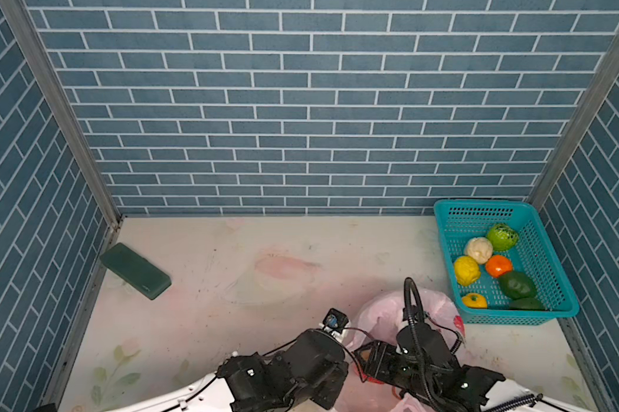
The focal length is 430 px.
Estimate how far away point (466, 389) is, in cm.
61.9
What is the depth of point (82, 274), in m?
1.126
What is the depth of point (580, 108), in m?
1.006
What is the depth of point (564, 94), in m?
0.996
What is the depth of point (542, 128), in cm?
106.6
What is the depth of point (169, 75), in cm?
95.6
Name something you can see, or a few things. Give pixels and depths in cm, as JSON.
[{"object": "green rectangular box", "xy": [132, 269], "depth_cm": 112.1}]
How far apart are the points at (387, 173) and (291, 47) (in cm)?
42.1
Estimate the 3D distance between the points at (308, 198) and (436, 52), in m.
0.493
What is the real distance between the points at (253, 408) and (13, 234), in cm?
64.2
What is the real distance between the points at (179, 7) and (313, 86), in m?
0.312
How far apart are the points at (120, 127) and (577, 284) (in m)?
1.176
